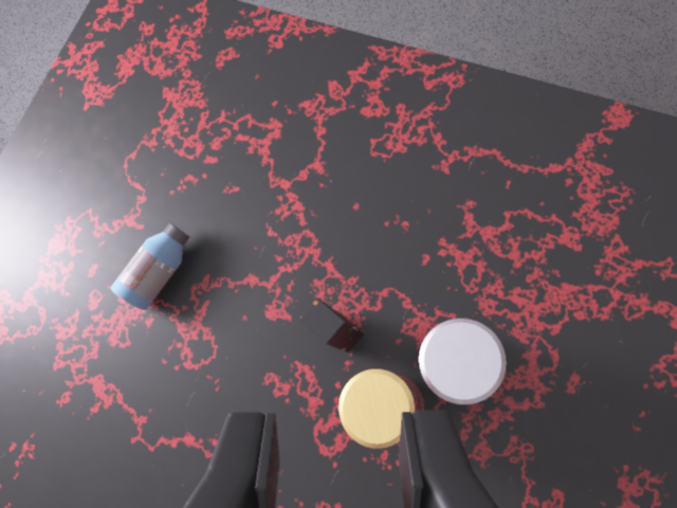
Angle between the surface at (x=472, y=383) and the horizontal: 0 degrees
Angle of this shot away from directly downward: 20 degrees
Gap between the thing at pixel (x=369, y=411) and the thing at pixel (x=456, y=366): 0.015 metres
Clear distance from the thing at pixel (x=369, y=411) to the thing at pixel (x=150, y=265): 0.271 metres
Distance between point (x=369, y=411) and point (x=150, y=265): 0.325 metres
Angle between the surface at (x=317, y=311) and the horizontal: 0 degrees
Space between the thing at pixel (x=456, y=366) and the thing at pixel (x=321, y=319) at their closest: 0.075 metres
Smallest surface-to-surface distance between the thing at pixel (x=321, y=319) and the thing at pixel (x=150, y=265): 0.198 metres
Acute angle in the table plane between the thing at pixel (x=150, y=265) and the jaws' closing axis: 53 degrees
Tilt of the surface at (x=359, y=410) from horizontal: 0 degrees
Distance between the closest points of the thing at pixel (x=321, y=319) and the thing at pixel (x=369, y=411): 0.042 metres
